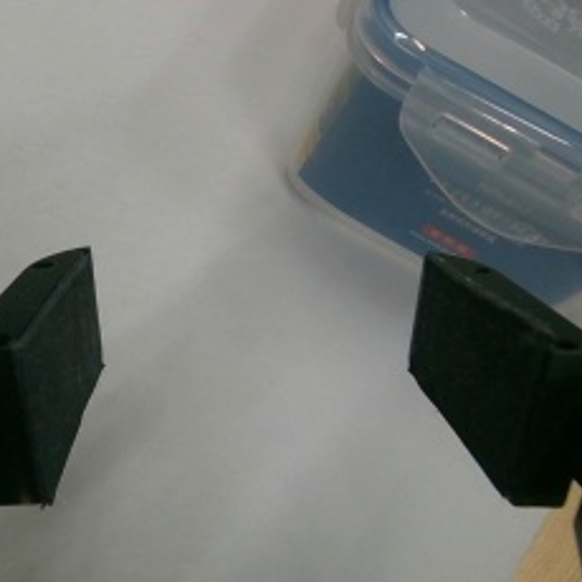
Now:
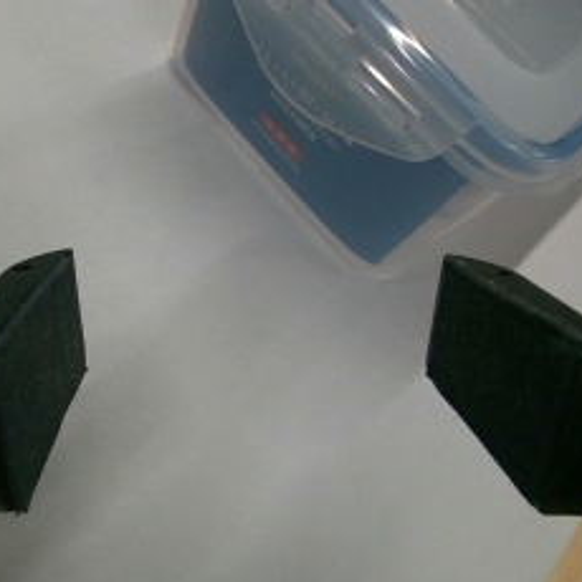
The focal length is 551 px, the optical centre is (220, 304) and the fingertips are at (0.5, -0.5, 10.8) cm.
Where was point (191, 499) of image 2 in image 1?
[198, 494]
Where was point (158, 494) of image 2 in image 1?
[168, 489]
